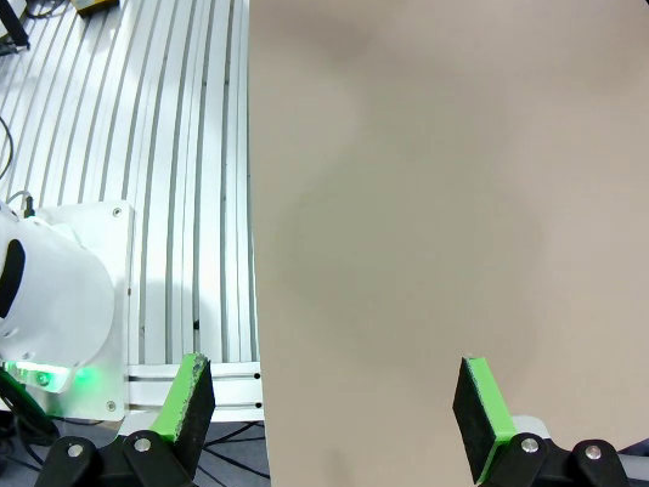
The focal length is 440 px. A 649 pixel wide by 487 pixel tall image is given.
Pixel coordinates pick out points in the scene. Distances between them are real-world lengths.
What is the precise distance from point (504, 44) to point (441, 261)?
0.841 ft

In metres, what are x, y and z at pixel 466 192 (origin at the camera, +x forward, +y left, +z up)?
(0.341, -0.114, 0.041)

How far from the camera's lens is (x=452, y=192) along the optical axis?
340mm

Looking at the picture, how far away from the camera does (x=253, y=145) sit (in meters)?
0.344

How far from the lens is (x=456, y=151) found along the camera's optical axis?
0.352m

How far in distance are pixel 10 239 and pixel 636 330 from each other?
51.1cm

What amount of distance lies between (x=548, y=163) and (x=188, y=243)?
1.227 feet

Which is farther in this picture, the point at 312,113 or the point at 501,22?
the point at 501,22

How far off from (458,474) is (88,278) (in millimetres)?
377

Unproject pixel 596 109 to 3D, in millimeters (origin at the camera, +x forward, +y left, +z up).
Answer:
(381, -284, 139)

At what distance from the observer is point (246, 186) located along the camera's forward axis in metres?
0.484

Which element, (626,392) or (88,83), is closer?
(626,392)

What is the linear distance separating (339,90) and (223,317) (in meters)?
0.252

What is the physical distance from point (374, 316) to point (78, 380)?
329 millimetres

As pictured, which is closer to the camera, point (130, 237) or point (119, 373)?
point (119, 373)

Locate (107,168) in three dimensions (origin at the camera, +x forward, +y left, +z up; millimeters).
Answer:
(493, 268, 93)

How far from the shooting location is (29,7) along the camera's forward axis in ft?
1.907

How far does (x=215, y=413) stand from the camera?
1.354ft

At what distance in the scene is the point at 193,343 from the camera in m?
0.434

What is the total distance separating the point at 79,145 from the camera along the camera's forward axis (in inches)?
19.75

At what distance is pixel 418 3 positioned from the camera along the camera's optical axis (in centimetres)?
41.1

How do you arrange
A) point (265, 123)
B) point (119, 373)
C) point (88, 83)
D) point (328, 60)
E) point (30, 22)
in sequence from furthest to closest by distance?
point (30, 22), point (88, 83), point (119, 373), point (328, 60), point (265, 123)

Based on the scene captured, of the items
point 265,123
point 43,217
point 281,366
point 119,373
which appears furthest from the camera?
point 43,217
